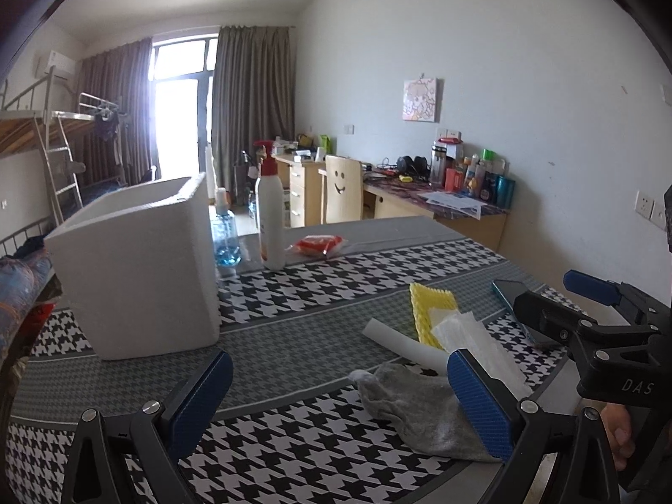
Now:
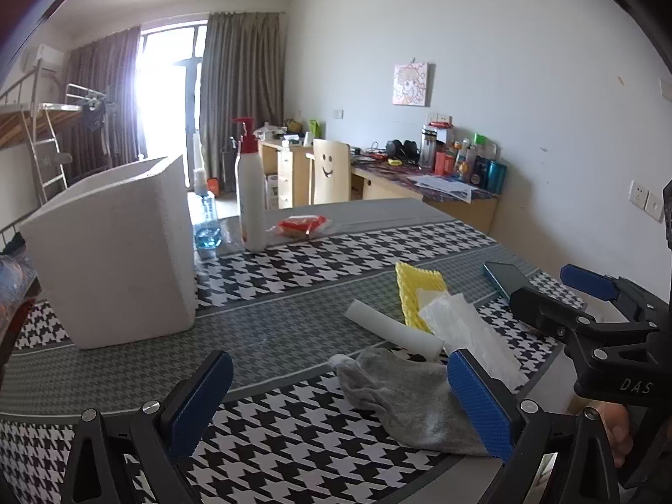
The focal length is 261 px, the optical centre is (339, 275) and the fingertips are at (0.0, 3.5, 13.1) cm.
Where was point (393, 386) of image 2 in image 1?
[408, 398]
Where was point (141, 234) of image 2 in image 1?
[171, 256]
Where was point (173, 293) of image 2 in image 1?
[200, 311]
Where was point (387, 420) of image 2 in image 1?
[402, 429]
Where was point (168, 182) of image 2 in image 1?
[196, 206]
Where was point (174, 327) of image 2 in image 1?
[199, 342]
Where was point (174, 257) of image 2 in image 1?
[202, 277]
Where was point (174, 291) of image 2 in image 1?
[201, 309]
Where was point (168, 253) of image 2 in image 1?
[197, 273]
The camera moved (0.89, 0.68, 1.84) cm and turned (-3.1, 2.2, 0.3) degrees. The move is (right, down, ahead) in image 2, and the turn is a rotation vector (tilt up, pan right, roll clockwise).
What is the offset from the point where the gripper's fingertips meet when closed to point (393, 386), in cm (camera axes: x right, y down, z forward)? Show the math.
Match in image 1: (408, 398)
Lens distortion: too large to triangulate
Estimated depth ≈ 19.4 cm
Right of the camera ≈ 4.4 cm
Down from the camera ≈ 8.9 cm
From the fingertips = (right, down, depth) - fingertips = (4.4, 8.9, 19.4) - (0.0, 3.5, 13.1) = (4.4, 5.4, 6.3) cm
Between the fingers? no
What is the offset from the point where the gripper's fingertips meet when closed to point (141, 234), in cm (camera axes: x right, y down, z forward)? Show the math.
Match in image 1: (171, 256)
Lens distortion: too large to triangulate
Estimated depth ≈ 16.0 cm
Right of the camera ≈ -15.6 cm
Down from the camera ≈ -3.3 cm
From the fingertips = (right, down, depth) - fingertips = (-15.6, -3.3, 16.0) - (0.0, 3.5, 13.1) = (-15.6, -6.8, 2.9) cm
Between the fingers? no
